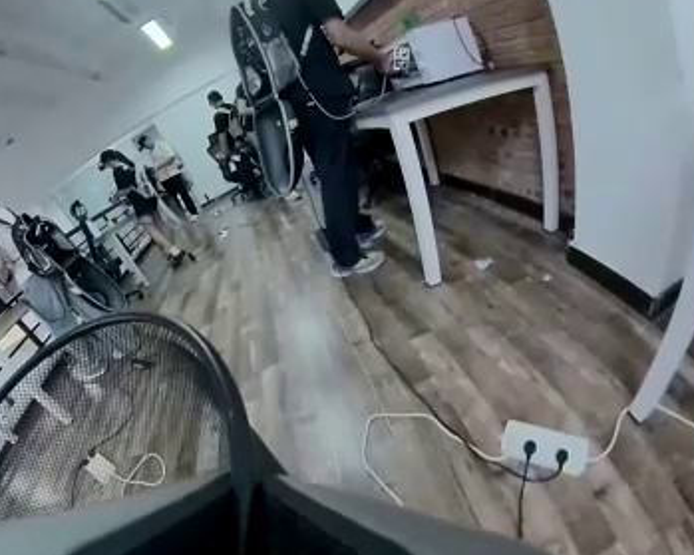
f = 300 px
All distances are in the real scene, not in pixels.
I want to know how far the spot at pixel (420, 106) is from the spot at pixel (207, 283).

Approximately 1.99 m.

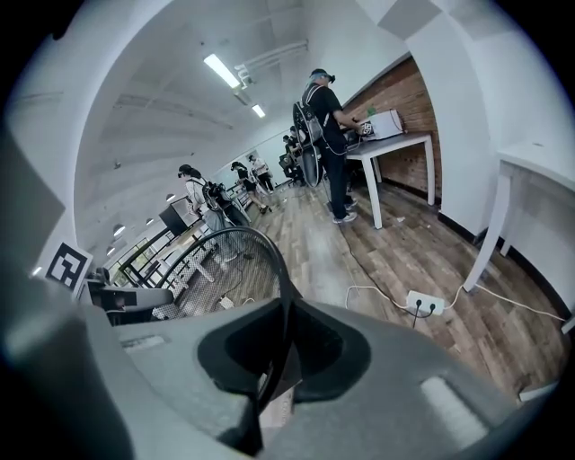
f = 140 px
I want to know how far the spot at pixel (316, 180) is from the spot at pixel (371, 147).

Approximately 0.63 m.

